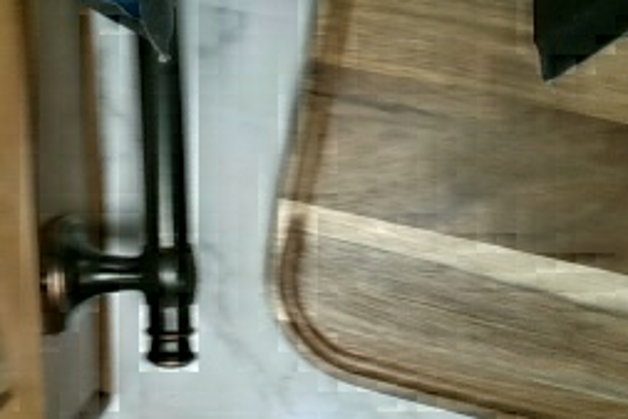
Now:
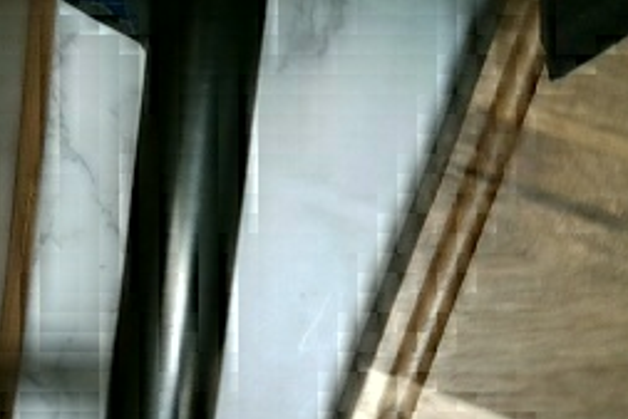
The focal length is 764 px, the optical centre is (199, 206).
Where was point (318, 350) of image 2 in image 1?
[257, 198]
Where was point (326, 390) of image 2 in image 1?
[263, 217]
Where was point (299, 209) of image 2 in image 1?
[236, 125]
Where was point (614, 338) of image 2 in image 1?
[401, 166]
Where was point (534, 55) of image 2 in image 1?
[339, 29]
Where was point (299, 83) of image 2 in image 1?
[227, 59]
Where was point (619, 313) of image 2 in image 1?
[401, 153]
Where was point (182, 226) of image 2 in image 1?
[165, 129]
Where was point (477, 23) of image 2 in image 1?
[314, 14]
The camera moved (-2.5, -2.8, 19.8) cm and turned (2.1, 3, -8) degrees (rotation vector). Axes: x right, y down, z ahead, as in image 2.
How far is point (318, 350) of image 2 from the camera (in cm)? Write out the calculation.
Match in image 1: (257, 198)
Lens distortion: small
Without the rotation = (257, 198) rotated by (-2.1, -3, 8) degrees = (216, 231)
Parallax in y = 231 − 350 = -119 px
Pixels from centre = 231 − 206 = 25 px
Depth = (focal length × move down − pixels from centre × move ahead) ÷ parallax = (764 × (-2.8) − 25 × 19.8) ÷ (-119) = (-2139.2 − 495) ÷ (-119) = -2634.2 ÷ (-119) = 22.1 cm
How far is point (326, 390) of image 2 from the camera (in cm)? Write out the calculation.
Match in image 1: (263, 217)
Lens distortion: small
Without the rotation = (263, 217) rotated by (-2.1, -3, 8) degrees = (219, 251)
Parallax in y = 251 − 390 = -139 px
Pixels from centre = 251 − 206 = 45 px
Depth = (focal length × move down − pixels from centre × move ahead) ÷ parallax = (764 × (-2.8) − 45 × 19.8) ÷ (-139) = (-2139.2 − 891) ÷ (-139) = -3030.2 ÷ (-139) = 21.8 cm
